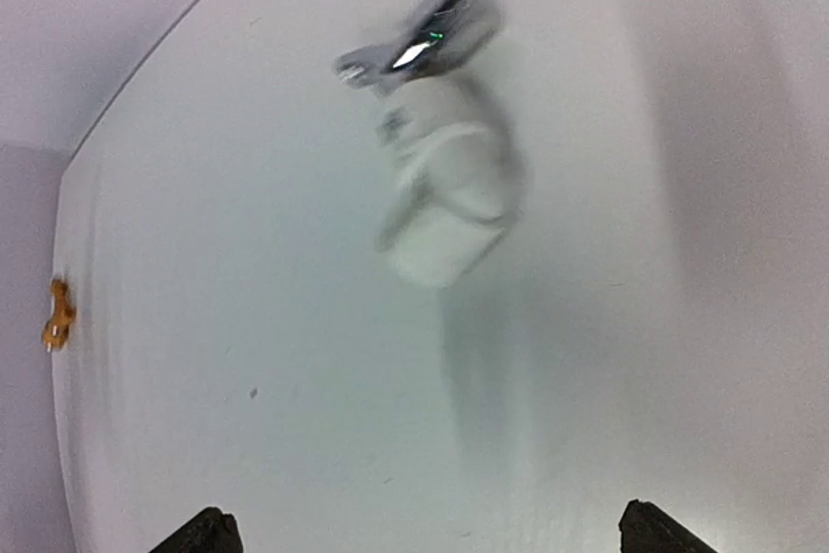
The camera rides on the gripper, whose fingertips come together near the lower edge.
**Question:** would 20 cm of forward travel leave the gripper short of the small silver faucet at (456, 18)
**Answer:** No.

**Question:** What's the image-vertical offset of the small silver faucet from the gripper's line in the wrist camera?
**Answer:** From the hand camera's perspective, the small silver faucet is offset from the gripper centerline by 11.4 cm up.

**Question:** Work out how far left or right the small silver faucet is from the claw.
**Answer:** To line the gripper up with the small silver faucet, it needs to move 0.9 cm right.

